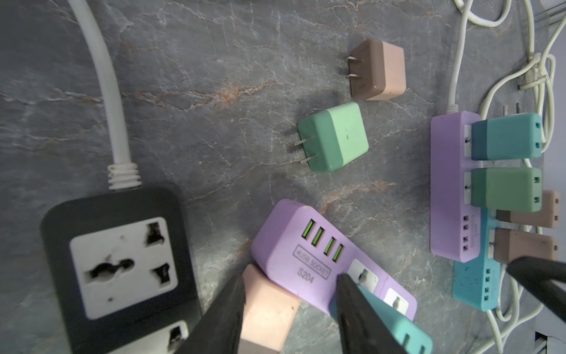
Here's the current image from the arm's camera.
A vertical line sweeps across the photo from right to left. Which does it reach last, the green plug at (333, 130) or the teal plug at (506, 138)?
=> the green plug
With zero at the image's left edge, would a horizontal ruler reading at the teal plug at (506, 138) exceed one at the green plug at (333, 130)?
=> yes
